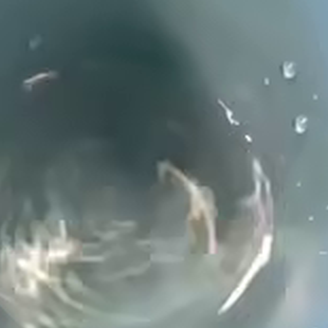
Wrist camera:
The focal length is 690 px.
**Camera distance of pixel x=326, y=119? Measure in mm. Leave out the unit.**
118

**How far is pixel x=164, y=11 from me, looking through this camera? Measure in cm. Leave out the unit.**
12.9

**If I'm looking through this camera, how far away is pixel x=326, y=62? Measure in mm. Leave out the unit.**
114

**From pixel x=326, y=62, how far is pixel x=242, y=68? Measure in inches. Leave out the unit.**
0.8

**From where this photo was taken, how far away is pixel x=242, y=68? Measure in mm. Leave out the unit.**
131

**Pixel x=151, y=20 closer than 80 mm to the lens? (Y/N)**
N

